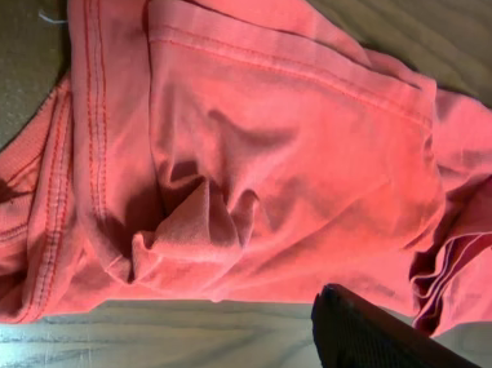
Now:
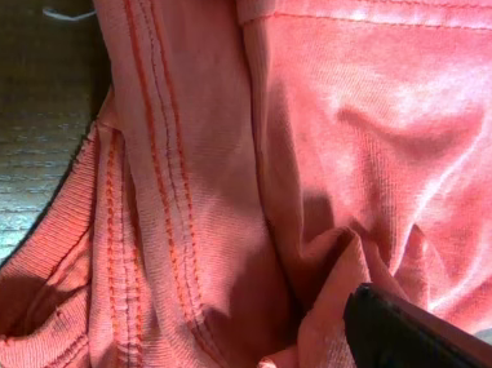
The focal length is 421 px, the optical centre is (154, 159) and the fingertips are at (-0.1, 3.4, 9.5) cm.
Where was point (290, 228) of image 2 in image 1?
[165, 169]
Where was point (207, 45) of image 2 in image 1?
[127, 50]
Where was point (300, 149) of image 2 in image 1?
[179, 125]
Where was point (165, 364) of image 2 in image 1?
[76, 243]
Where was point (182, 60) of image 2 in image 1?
[112, 56]
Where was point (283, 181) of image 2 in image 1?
[165, 140]
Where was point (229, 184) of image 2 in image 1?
[130, 131]
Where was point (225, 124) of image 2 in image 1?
[132, 96]
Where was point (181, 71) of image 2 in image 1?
[110, 62]
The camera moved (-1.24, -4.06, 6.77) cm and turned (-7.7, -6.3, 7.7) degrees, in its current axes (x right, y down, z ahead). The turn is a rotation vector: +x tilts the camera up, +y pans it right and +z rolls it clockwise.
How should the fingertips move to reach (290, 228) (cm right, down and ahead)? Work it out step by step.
Match in image 1: (165, 169)
Lens distortion: small
Without the rotation = (165, 169) rotated by (7.7, 6.3, -7.7) degrees = (209, 107)
Shift in y = 107 - 228 = -121 px
Pixels from centre = 107 - 159 = -52 px
Depth = (focal length · move down - pixels from centre · move ahead) / shift = (421 · (-4.06) - (-52) · 6.77) / (-121) = (-1709.26 - (-352.04)) / (-121) = -1357.22 / (-121) = 11.2 cm
Right of the camera = (x - centre x) · depth / focal length = (290 - 154) · 11.2 / 421 = 3.6 cm
Down from the camera = (y - centre y) · depth / focal length = (228 - 159) · 11.2 / 421 = 1.8 cm
From the fingertips = (right, down, depth) - fingertips = (3.6, 1.8, 11.2) - (-0.1, 3.4, 9.5) = (3.7, -1.6, 1.7) cm
Between the fingers? no
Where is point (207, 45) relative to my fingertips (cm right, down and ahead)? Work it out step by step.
Match in image 1: (127, 50)
Lens distortion: small
Without the rotation = (127, 50) rotated by (7.7, 6.3, -7.7) degrees = (154, -11)
Shift in y = -11 - 45 = -56 px
Pixels from centre = -11 - 159 = -170 px
Depth = (focal length · move down - pixels from centre · move ahead) / shift = (421 · (-4.06) - (-170) · 6.77) / (-56) = (-1709.26 - (-1150.9)) / (-56) = -558.36 / (-56) = 10.0 cm
Right of the camera = (x - centre x) · depth / focal length = (207 - 154) · 10.0 / 421 = 1.3 cm
Down from the camera = (y - centre y) · depth / focal length = (45 - 159) · 10.0 / 421 = -2.7 cm
From the fingertips = (right, down, depth) - fingertips = (1.3, -2.7, 10.0) - (-0.1, 3.4, 9.5) = (1.4, -6.1, 0.5) cm
Between the fingers? no
